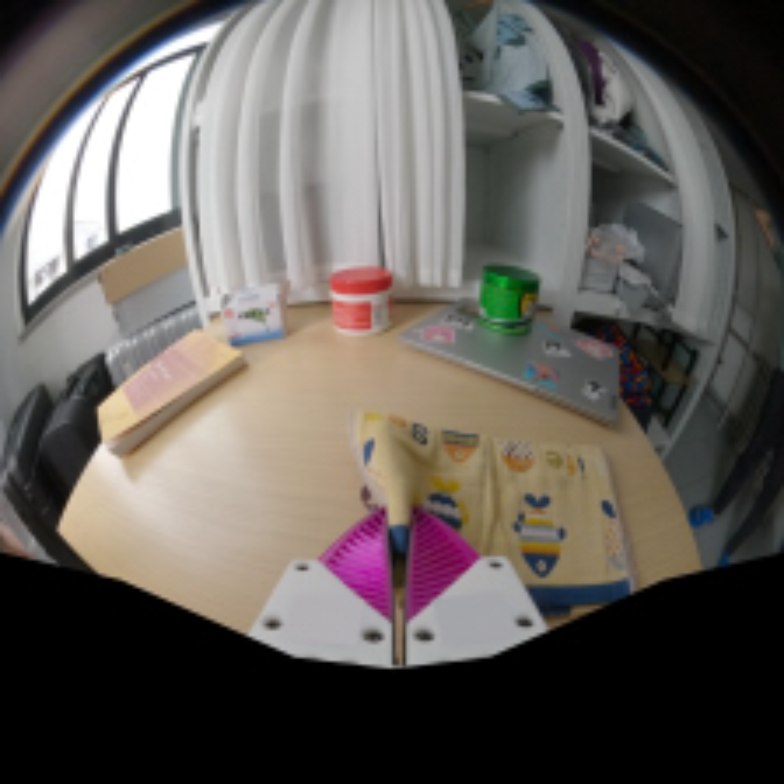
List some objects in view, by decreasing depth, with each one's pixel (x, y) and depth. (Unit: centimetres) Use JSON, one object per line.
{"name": "small white box", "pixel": [596, 274], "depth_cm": 53.3}
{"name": "small white box", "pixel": [253, 313], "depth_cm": 44.3}
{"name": "red and white jar", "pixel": [358, 295], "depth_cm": 42.6}
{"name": "green container", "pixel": [509, 295], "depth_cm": 39.6}
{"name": "yellow book", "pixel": [197, 362], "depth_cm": 38.3}
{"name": "silver laptop", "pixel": [579, 372], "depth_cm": 34.6}

